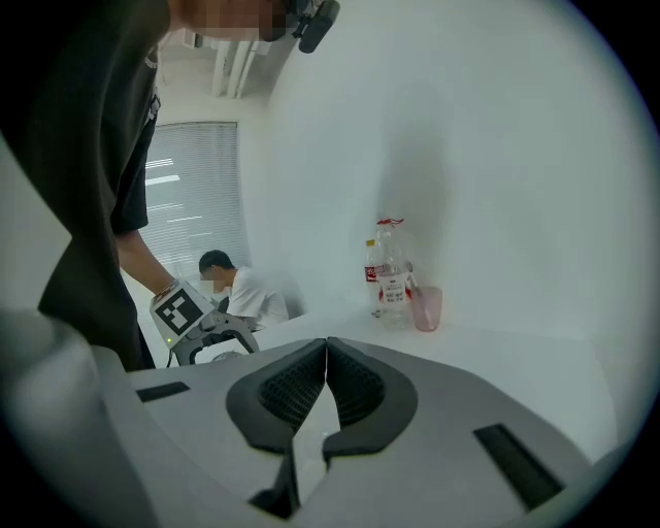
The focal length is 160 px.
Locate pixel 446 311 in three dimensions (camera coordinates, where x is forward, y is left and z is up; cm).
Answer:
(33.0, -30.2, -13.1)

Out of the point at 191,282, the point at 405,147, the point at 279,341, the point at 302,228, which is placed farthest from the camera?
the point at 191,282

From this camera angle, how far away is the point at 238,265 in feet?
3.978

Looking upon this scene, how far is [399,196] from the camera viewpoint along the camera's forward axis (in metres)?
0.380

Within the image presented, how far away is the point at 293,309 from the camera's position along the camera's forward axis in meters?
1.132

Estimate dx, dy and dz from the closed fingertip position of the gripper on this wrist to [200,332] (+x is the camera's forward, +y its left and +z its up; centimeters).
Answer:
(8.4, 19.0, -5.9)

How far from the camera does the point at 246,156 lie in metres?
1.214

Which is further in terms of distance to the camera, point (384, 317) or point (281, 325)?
point (281, 325)

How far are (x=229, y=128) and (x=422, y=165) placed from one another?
180.8 cm

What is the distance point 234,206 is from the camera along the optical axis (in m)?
1.193

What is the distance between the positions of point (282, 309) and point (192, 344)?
2.801ft

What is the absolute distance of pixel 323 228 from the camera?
26.80 inches

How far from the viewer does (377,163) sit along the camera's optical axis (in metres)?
0.407

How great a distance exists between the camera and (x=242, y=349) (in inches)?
15.26

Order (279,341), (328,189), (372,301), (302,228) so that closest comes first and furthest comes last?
(279,341) → (372,301) → (328,189) → (302,228)

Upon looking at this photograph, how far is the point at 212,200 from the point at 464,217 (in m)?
1.567

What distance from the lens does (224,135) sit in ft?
3.599

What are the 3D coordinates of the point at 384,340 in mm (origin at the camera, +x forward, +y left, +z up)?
(349, -141, -199)

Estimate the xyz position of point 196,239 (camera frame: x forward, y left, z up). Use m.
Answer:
(1.037, 1.057, 0.169)

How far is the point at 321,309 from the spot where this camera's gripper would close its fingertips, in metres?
0.547

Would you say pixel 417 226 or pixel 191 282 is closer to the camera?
pixel 417 226

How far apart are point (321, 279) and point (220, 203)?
3.659 feet

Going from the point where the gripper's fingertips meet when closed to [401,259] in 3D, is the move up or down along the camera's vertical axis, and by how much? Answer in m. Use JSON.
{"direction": "up", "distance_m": 0.057}

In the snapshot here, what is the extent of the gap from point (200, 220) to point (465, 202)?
156.7 cm

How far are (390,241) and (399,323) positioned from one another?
8.94 inches

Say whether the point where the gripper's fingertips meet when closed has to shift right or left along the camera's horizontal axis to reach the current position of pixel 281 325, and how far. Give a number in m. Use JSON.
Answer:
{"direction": "left", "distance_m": 0.162}
